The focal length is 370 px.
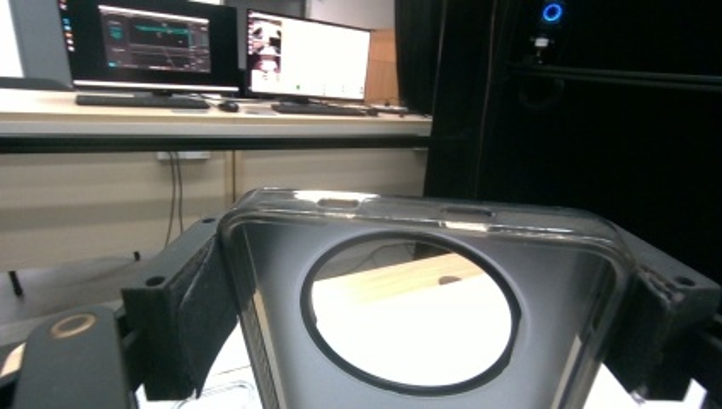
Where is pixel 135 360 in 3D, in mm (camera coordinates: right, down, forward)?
(-40, 28, 66)

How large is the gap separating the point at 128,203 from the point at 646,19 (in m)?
1.79

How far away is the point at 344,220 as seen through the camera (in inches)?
3.04

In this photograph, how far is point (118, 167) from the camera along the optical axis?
122.1 centimetres

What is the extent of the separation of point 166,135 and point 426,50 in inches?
62.90

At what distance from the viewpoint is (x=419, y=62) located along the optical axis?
216.5 centimetres

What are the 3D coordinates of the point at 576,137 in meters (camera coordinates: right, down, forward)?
(0.799, -0.250, 1.366)

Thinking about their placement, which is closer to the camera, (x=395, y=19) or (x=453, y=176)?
(x=453, y=176)

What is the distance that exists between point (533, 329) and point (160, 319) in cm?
7.5

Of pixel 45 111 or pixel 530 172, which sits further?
pixel 530 172

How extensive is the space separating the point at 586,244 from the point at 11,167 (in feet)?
4.83

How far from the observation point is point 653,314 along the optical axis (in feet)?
0.22

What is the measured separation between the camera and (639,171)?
3.921 feet

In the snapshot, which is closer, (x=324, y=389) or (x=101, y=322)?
(x=101, y=322)

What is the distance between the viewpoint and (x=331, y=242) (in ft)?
0.26

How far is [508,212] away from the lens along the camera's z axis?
0.08m

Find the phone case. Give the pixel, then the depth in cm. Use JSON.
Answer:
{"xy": [273, 339], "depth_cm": 9.1}

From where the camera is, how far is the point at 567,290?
0.245ft
